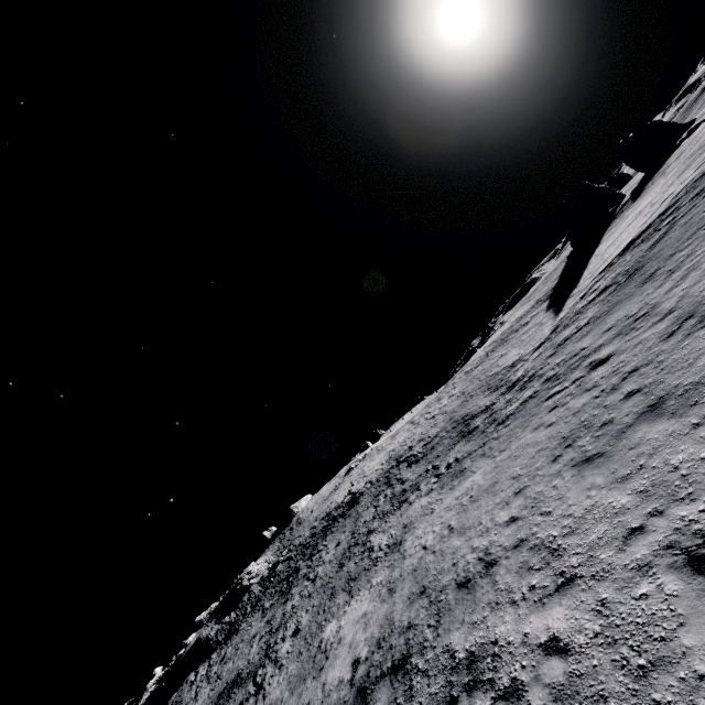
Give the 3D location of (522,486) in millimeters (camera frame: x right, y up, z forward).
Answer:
(4692, -3690, 9719)

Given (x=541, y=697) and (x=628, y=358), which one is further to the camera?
(x=628, y=358)

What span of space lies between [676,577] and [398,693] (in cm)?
646

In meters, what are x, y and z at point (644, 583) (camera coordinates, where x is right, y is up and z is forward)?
(3.68, -2.91, 4.44)

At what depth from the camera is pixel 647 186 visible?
106ft

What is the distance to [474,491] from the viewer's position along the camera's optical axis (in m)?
12.8

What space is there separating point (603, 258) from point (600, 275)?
18.9ft

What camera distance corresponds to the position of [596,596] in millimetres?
4938

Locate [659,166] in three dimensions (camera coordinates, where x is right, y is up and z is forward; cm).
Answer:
(3215, 1945, 3694)

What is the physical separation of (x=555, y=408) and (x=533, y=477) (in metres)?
3.36

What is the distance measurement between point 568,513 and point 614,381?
4329 mm

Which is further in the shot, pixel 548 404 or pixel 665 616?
pixel 548 404

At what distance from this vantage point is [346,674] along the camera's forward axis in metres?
11.0

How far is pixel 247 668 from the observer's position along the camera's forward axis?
957 inches

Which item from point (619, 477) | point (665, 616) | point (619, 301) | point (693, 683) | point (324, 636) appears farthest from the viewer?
point (324, 636)

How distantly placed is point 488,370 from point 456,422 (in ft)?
24.3

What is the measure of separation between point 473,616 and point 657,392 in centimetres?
599

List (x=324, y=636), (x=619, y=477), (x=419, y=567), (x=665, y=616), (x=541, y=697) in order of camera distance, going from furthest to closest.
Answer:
(x=324, y=636), (x=419, y=567), (x=619, y=477), (x=541, y=697), (x=665, y=616)

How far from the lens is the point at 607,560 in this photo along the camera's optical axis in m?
5.27

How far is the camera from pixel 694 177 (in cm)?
1767

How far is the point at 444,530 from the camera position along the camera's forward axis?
496 inches

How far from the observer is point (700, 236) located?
11.5 metres

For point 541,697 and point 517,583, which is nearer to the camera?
point 541,697
